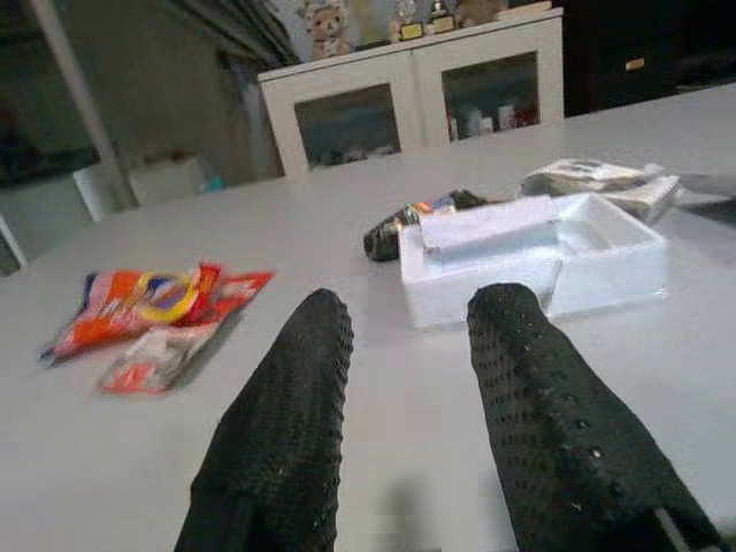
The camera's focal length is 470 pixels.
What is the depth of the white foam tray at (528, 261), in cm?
26.3
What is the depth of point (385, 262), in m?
0.388
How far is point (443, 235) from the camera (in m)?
0.339
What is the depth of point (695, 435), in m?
0.179
